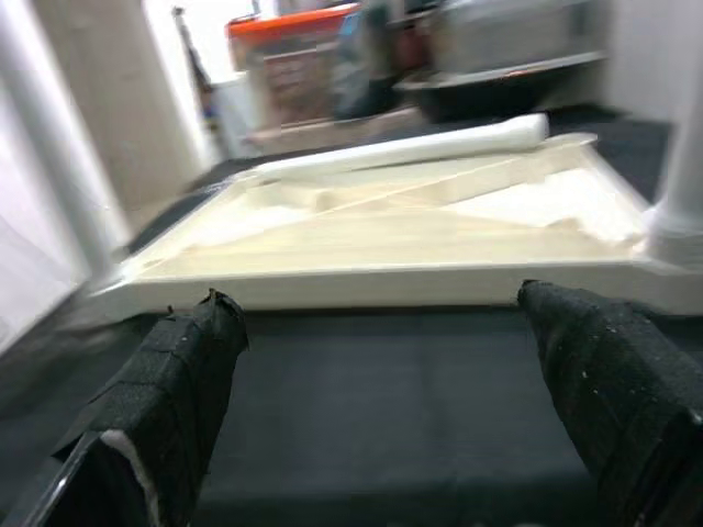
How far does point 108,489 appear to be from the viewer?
0.059m

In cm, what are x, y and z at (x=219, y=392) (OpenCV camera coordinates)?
(-2.6, 2.6, 8.7)

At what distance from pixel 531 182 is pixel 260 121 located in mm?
907

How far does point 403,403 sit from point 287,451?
0.072 m

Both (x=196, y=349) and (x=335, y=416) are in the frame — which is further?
(x=335, y=416)

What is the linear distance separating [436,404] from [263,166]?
0.478 m

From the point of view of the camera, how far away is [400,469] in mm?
224

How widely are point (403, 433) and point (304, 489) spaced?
59 mm

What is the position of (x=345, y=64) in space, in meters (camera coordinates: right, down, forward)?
(-0.022, -0.508, 1.159)

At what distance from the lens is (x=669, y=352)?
6.7cm

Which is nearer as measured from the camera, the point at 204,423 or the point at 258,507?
the point at 204,423

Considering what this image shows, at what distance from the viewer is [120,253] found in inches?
16.20

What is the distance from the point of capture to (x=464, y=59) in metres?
0.854

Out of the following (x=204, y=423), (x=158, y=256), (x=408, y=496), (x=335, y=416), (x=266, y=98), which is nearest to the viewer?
(x=204, y=423)

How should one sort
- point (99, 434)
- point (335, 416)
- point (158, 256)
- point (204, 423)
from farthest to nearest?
point (158, 256), point (335, 416), point (204, 423), point (99, 434)

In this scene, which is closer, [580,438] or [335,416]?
[580,438]

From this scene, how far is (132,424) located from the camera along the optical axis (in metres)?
0.060

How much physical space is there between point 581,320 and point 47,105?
40.3 cm

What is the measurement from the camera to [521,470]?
21.3cm

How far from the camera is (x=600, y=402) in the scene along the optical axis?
7.5cm

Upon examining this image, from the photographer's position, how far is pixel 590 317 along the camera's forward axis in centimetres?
7.9

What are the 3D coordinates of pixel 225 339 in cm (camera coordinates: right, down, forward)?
(-2.6, 1.6, 9.2)

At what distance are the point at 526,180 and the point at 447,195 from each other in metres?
0.094
